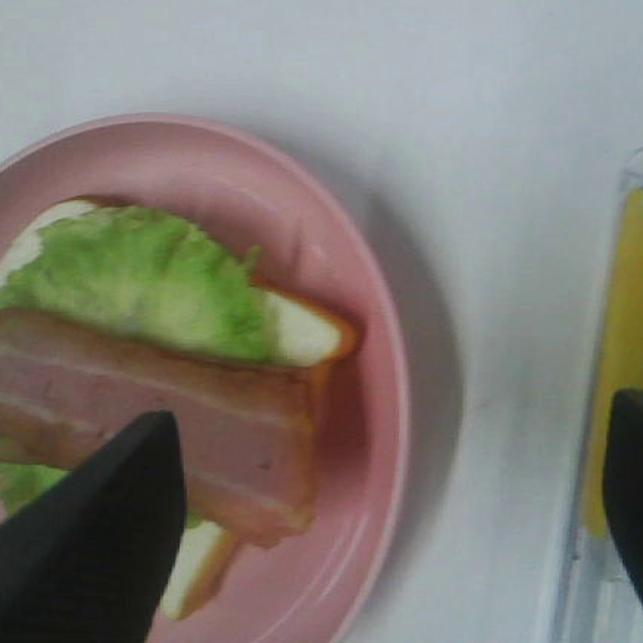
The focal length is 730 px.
The left/right displacement of the pink ham slice near [50, 386] relative to the tool tip is 108 mm to the left.
